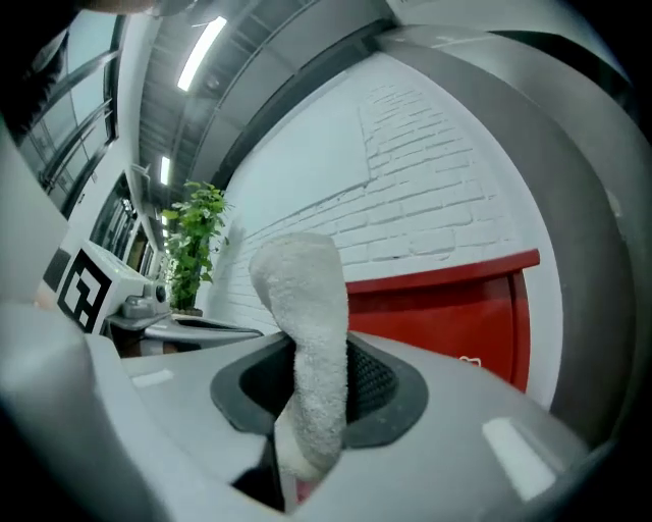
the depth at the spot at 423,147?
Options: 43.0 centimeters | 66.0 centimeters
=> 43.0 centimeters
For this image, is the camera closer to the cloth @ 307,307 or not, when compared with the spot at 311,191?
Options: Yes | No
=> Yes
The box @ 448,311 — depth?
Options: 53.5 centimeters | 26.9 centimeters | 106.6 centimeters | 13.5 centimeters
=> 13.5 centimeters
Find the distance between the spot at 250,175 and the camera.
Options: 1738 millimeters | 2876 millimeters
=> 1738 millimeters
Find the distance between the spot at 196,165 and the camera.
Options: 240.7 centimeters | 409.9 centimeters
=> 240.7 centimeters
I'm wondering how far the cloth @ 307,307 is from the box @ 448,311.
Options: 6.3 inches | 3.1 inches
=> 6.3 inches
